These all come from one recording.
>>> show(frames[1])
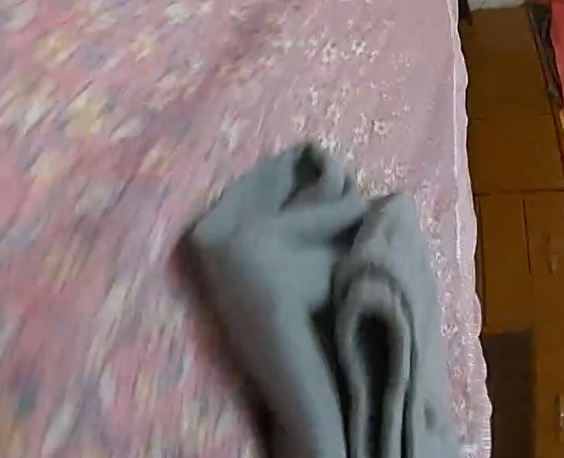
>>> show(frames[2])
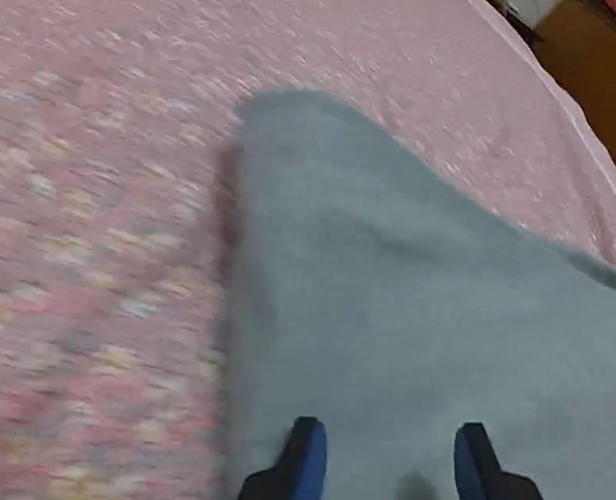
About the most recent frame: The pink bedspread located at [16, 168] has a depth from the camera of 0.5 feet.
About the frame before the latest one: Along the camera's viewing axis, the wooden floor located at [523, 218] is 5.4 feet out.
